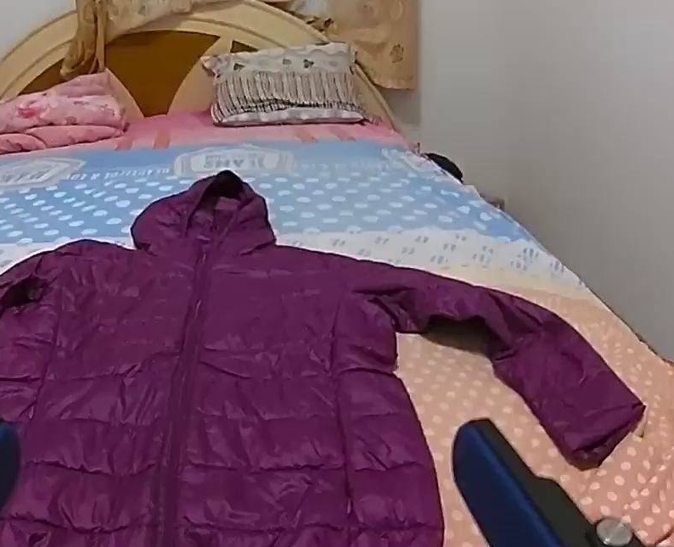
Estimate depth: the point at (x=397, y=231). [cm] No need to be exact. Return JSON.
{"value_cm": 93}

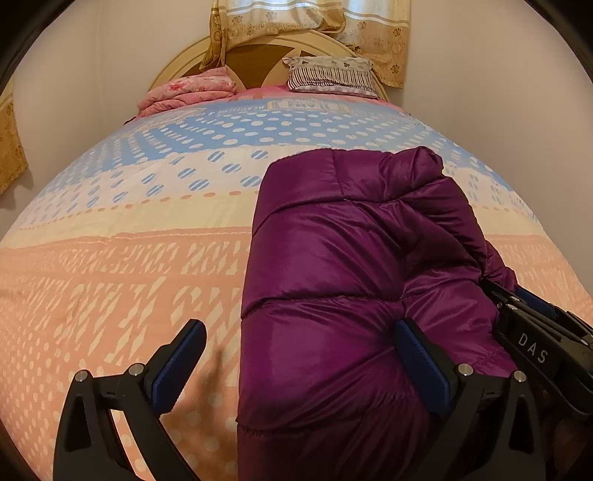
Estimate depth: the point at (x=420, y=182). [cm] No need to be exact. Return JSON.
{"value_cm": 11}

